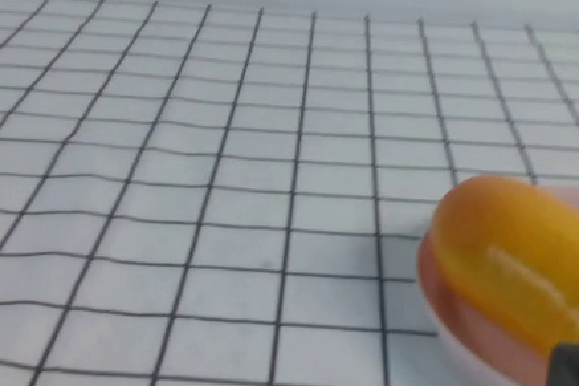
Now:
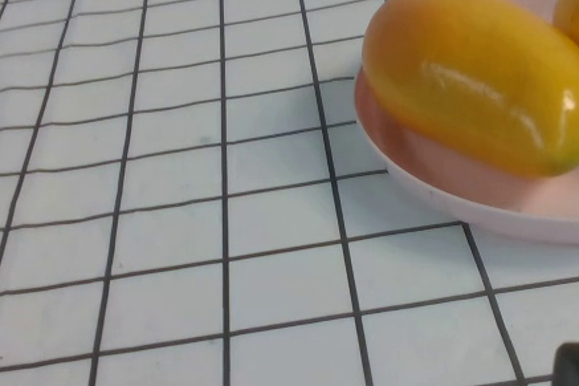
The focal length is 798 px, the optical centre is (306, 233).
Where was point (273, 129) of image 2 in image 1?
[332, 269]
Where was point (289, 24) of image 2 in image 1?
[359, 175]
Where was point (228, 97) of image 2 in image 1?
[293, 229]
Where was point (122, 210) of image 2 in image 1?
[178, 314]
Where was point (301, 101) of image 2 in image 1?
[361, 249]
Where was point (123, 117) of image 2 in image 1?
[192, 226]
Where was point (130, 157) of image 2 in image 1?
[193, 265]
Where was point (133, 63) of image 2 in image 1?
[208, 177]
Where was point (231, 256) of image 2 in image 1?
[276, 384]
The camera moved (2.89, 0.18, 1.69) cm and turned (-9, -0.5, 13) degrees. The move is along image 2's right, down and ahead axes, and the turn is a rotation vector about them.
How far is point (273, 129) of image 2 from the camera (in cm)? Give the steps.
Match in image 1: (332, 269)
Lens distortion: small
Corrected for the turn = (332, 269) rotated by (9, 0.5, -13) degrees = (332, 137)
Disparity in x = 332 − 273 = 59 px
Pixels from centre = 332 − 306 = 26 px
Depth = (focal length × move right − pixels from centre × move ahead) / disparity = (798 × 2.89 − 26 × 1.69) / 59 = (2306.22 − 43.94) / 59 = 2262.28 / 59 = 38.3 cm
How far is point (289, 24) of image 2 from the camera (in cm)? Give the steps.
Match in image 1: (359, 175)
Lens distortion: small
Corrected for the turn = (359, 175) rotated by (9, 0.5, -13) degrees = (338, 36)
Disparity in x = 338 − 289 = 49 px
Pixels from centre = 338 − 306 = 32 px
Depth = (focal length × move right − pixels from centre × move ahead) / disparity = (798 × 2.89 − 32 × 1.69) / 49 = (2306.22 − 54.08) / 49 = 2252.14 / 49 = 46.0 cm
